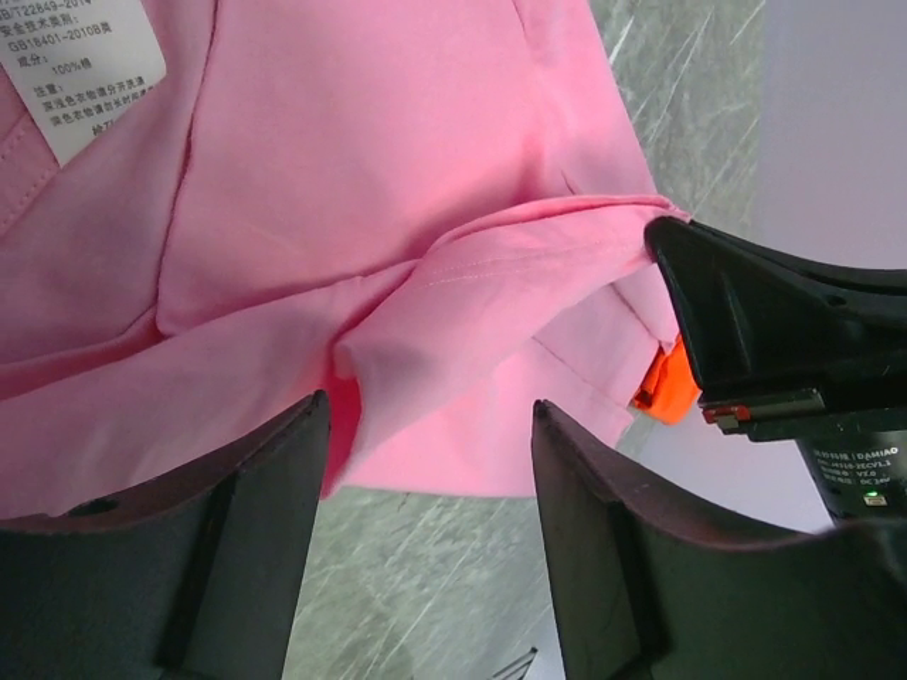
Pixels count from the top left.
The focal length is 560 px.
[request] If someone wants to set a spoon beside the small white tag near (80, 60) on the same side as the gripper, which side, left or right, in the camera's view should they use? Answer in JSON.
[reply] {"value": "right"}
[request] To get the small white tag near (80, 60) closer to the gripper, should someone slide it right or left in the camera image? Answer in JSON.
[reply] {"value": "right"}
